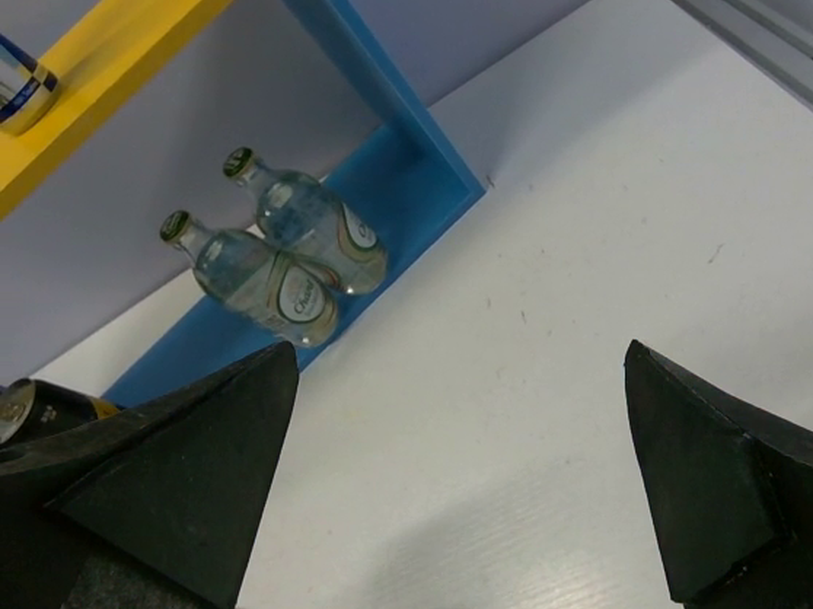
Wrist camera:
How far to the side of the end effector does the can seen at (x=37, y=408) lie?
Answer: 334 mm left
Quick check: fingertips to the can seen at (x=37, y=408), along the approach axis, how far?
Answer: 123 mm
In this image, how far are the gripper's fingertips from the bottle seen at (x=302, y=217)?
Answer: 340 mm
